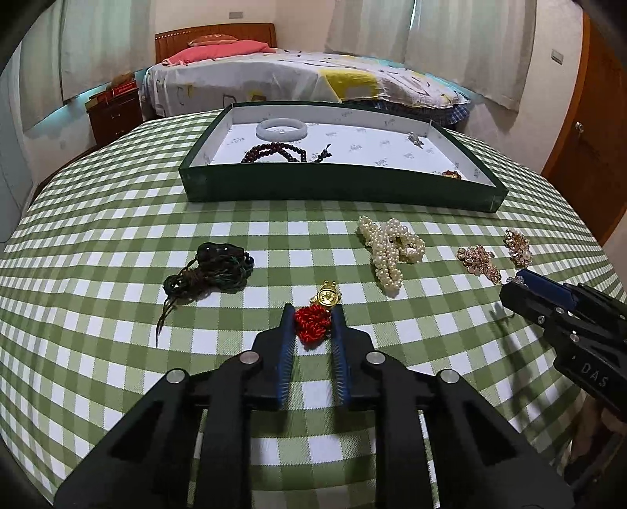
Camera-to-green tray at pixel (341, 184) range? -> The depth is 0.189 m.
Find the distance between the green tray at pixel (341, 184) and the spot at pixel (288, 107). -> roughly 0.209 m
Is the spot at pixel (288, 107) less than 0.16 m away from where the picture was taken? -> nope
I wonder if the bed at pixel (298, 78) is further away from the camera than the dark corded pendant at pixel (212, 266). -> yep
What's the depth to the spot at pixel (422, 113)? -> I'd estimate 0.843 m.
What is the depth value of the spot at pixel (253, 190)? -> About 0.187 m.
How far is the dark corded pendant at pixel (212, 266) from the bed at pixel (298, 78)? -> I get 0.549 m.
